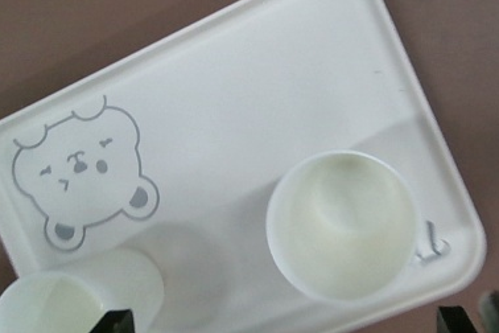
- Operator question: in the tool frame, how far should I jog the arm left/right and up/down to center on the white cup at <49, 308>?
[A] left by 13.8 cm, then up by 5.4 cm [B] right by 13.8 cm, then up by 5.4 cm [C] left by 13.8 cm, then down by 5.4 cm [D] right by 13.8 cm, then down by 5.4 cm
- [C]
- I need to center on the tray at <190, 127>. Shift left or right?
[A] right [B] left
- [B]
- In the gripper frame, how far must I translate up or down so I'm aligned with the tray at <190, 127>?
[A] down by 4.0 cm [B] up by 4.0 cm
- [B]
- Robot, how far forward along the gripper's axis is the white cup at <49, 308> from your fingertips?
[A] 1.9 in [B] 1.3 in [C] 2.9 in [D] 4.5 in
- [D]
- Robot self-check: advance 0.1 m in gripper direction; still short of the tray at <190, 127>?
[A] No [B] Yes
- [B]
